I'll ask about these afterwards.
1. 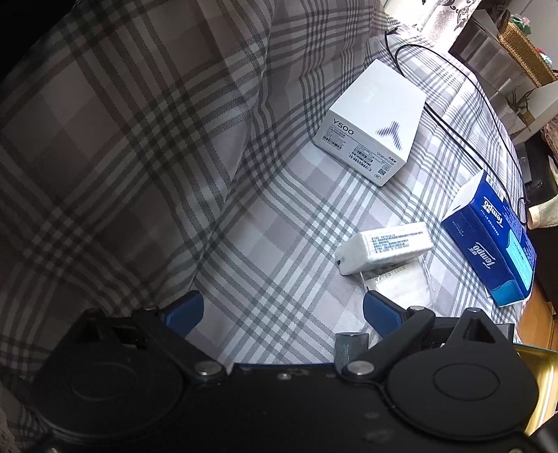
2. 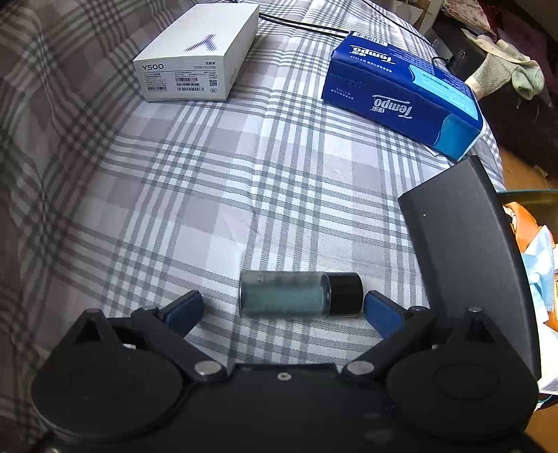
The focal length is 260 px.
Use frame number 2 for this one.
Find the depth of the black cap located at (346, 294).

5.2 inches.

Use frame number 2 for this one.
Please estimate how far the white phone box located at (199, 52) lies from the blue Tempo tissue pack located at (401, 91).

7.0 inches

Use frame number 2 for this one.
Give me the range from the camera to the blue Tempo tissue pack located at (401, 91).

Somewhere near 7.3 inches.

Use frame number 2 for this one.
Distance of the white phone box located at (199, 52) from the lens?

6.9 inches.

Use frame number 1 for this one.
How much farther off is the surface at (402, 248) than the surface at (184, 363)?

by 5.0 inches

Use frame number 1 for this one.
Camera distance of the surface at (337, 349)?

Around 7.3 inches.

